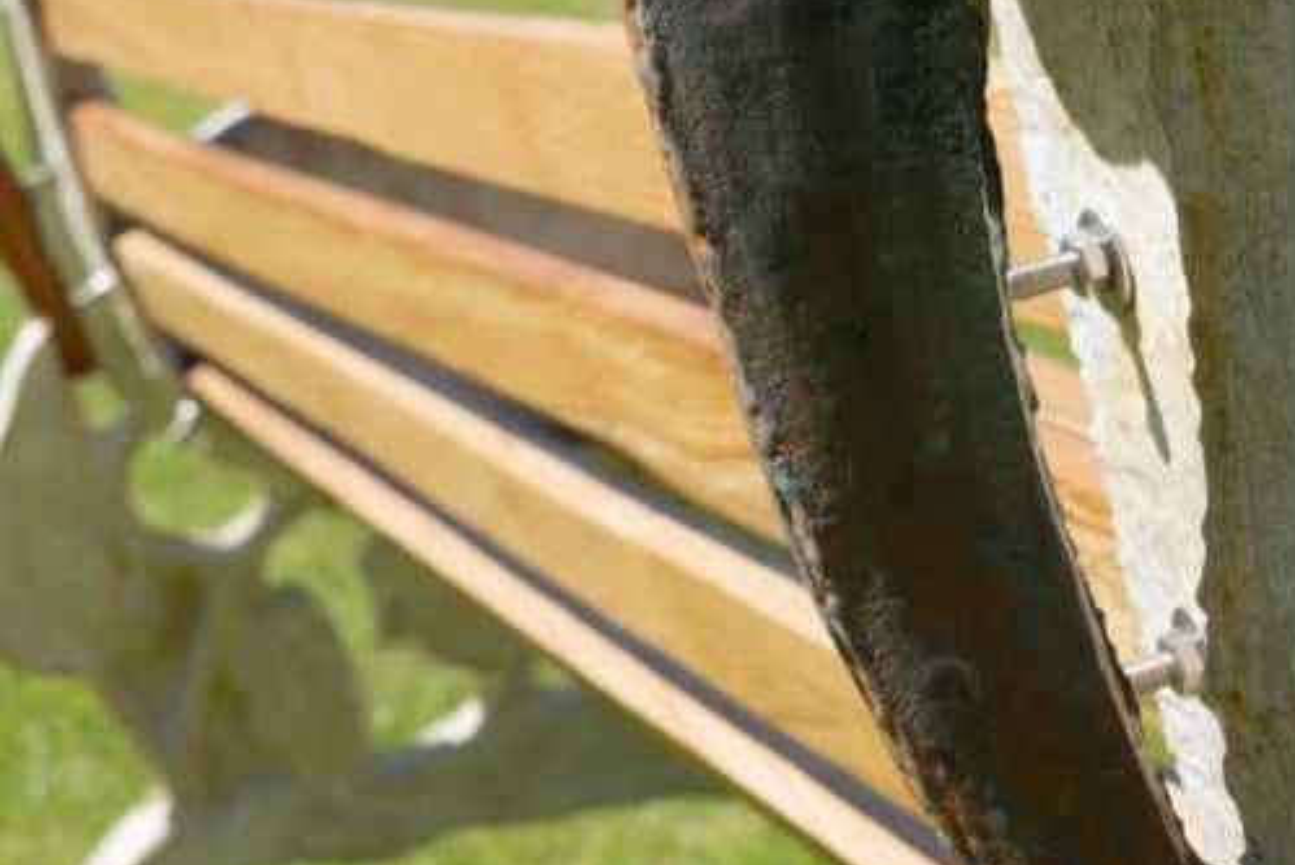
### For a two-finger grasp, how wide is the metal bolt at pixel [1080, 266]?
About 17 millimeters.

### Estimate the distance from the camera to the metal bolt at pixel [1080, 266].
About 876 millimeters.

